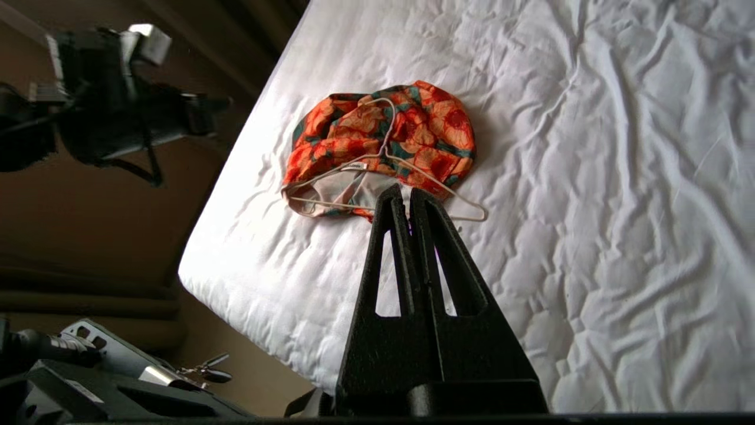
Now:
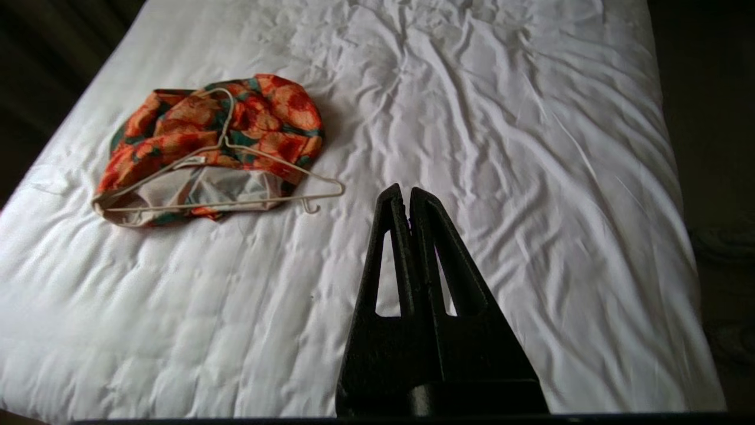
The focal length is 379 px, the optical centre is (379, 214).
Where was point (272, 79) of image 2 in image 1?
[433, 92]
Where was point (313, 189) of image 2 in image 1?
[457, 210]
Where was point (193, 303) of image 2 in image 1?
[350, 290]
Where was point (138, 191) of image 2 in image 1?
[313, 185]
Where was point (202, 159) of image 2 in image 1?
[364, 166]
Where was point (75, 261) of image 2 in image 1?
[268, 232]
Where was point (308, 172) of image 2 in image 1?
[454, 193]
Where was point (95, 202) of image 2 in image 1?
[283, 190]
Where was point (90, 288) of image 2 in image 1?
[278, 257]
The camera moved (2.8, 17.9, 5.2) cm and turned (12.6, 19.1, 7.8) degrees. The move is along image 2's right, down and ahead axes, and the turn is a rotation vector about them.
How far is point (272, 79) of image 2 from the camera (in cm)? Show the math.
Match in image 1: (433, 92)
Lens distortion: small
Corrected for the turn = (433, 92) rotated by (-12.6, -19.1, -7.8) degrees = (295, 181)
Parallax in y = 181 − 79 = 102 px
Pixels from centre = 181 − 214 = -33 px
Depth = (focal length × move down − pixels from centre × move ahead) / parallax = (379 × 17.9 − (-33) × 5.2) / 102 = (6784.1 − (-171.6)) / 102 = 6955.7 / 102 = 68.2 cm
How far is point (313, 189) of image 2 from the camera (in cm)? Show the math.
Match in image 1: (457, 210)
Lens distortion: small
Corrected for the turn = (457, 210) rotated by (-12.6, -19.1, -7.8) degrees = (334, 293)
Parallax in y = 293 − 189 = 104 px
Pixels from centre = 293 − 214 = 79 px
Depth = (focal length × move down − pixels from centre × move ahead) / parallax = (379 × 17.9 − 79 × 5.2) / 104 = (6784.1 − 410.8) / 104 = 6373.3 / 104 = 61.3 cm
